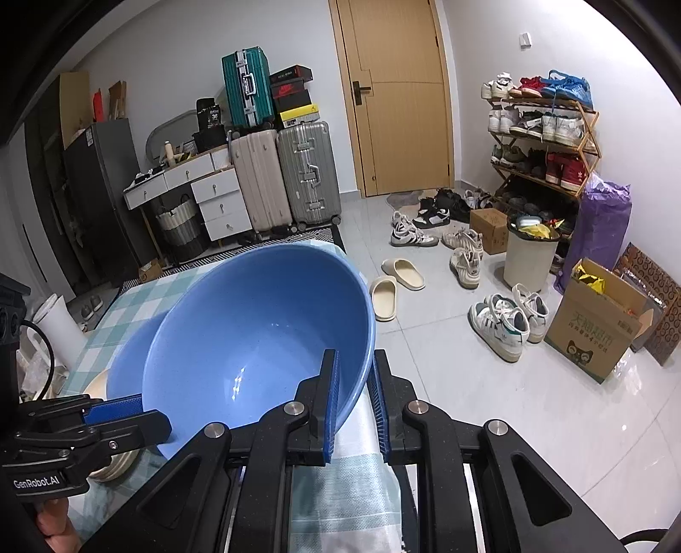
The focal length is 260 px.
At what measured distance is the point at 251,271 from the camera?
22.0 centimetres

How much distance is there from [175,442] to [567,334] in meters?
1.131

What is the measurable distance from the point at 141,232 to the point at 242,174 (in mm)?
1249

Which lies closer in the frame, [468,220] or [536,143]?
[536,143]

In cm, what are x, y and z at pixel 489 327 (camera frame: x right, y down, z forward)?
(52.4, 13.5, 90.4)

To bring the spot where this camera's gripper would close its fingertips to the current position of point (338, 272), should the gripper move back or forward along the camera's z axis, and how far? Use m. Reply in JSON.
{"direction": "forward", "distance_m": 0.054}

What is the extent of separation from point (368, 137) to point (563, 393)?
2478mm

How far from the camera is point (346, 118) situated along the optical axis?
6.690ft

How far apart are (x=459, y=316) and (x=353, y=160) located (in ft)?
6.303

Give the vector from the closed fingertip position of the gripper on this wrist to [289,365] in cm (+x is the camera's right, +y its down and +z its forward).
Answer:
(-5.6, 2.5, 8.0)

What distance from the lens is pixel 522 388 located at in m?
0.736

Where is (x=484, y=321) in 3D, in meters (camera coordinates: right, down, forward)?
(0.520, 0.115, 0.939)

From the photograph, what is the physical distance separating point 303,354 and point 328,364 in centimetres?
10.9

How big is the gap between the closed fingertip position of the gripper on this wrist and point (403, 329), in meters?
0.973

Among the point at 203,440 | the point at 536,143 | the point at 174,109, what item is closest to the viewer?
the point at 203,440

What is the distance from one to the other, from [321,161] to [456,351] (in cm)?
156.1

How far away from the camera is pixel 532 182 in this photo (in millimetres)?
1285

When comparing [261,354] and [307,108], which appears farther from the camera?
[307,108]

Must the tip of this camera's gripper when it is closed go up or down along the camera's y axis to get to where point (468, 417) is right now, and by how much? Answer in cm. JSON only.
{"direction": "down", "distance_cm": 37.1}

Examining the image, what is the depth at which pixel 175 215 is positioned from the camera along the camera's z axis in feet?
5.700

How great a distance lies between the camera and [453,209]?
1.780 meters

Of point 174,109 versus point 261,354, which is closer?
point 261,354

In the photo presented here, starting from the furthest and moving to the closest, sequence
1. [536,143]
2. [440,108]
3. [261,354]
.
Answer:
[440,108]
[536,143]
[261,354]

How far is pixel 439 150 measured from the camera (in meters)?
2.329

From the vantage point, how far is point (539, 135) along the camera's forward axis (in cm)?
90.1

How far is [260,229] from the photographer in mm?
1978

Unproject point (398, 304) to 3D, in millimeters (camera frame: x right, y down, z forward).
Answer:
(206, 56, 1195)
